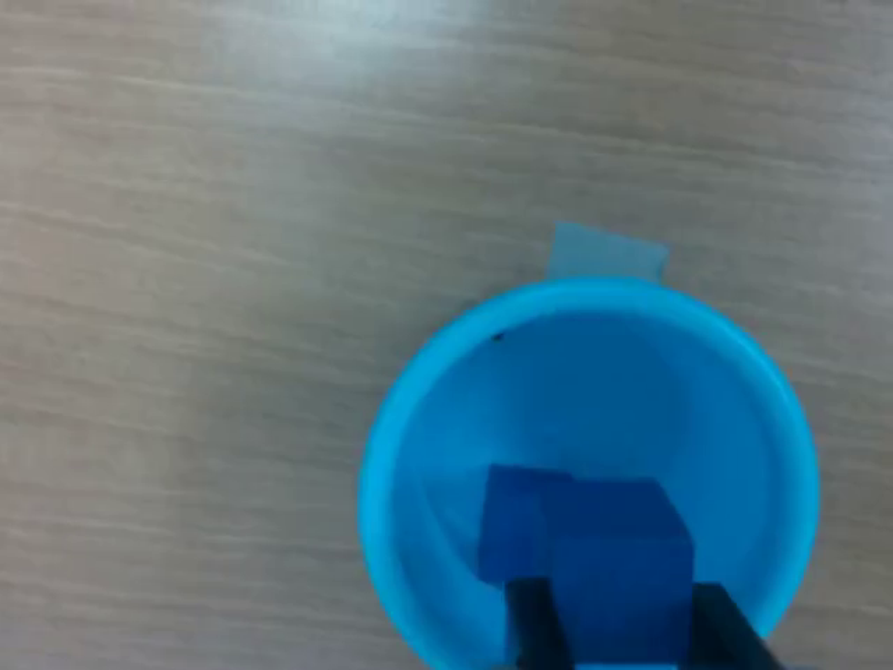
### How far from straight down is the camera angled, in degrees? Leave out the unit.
9

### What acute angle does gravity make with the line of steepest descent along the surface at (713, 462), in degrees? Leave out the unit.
6

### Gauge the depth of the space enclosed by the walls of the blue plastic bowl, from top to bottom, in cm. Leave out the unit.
6.7

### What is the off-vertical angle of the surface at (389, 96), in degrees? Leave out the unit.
90

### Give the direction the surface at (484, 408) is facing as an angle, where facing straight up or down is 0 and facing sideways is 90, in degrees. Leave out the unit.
5

